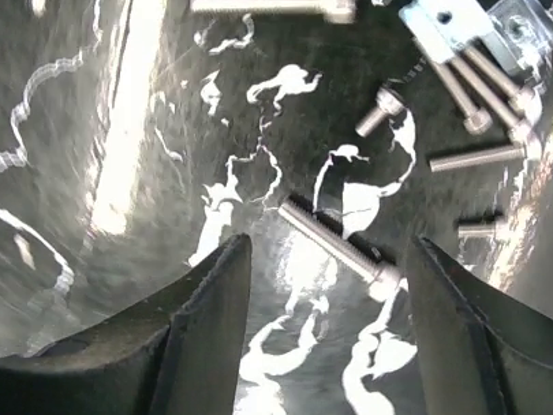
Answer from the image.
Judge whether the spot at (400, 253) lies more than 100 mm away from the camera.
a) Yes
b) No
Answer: a
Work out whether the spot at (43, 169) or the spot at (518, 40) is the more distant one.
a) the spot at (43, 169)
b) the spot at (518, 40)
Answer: a
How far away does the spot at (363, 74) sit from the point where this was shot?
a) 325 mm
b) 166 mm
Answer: b
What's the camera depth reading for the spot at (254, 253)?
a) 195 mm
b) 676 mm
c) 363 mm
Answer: a
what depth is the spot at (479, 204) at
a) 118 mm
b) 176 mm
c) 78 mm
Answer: b
